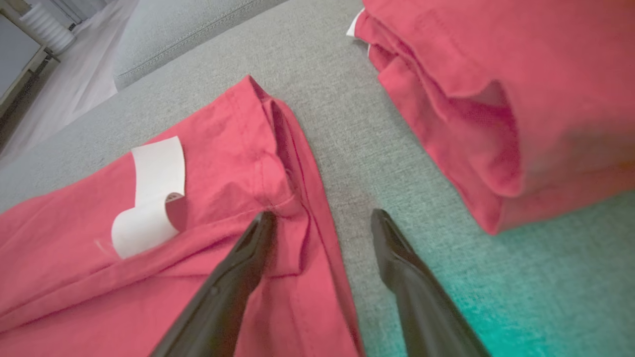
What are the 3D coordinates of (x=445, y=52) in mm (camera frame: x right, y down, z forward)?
(41, -47, 77)

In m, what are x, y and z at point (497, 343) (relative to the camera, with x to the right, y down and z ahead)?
(0.053, 0.043, 0.070)

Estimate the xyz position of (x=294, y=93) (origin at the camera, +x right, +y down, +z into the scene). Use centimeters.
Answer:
(-1.4, -6.0, 14.0)

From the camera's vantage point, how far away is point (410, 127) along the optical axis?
0.108m

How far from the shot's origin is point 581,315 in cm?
6.7

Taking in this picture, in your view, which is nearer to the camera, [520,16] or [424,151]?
[520,16]

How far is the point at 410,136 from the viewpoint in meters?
0.106

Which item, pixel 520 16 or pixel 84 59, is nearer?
pixel 520 16

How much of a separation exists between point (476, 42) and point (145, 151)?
160 mm

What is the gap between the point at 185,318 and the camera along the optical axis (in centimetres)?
6.3

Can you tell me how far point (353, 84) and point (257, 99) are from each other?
2.01 inches

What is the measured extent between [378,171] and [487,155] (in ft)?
0.133

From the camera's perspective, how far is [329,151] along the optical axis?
114mm

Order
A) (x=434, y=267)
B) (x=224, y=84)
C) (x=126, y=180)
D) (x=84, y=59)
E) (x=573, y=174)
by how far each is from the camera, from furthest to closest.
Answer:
(x=84, y=59) → (x=224, y=84) → (x=126, y=180) → (x=434, y=267) → (x=573, y=174)

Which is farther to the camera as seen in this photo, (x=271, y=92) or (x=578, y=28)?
(x=271, y=92)

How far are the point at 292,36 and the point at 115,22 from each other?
285.8 cm

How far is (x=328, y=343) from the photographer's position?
0.080 m

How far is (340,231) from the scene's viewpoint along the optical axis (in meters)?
0.097

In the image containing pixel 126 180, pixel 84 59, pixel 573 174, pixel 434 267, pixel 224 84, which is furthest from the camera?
pixel 84 59

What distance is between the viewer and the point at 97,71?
1.530m

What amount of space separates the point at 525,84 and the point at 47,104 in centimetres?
255.4

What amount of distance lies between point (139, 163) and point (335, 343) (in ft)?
0.447

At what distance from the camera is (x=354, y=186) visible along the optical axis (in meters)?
0.103
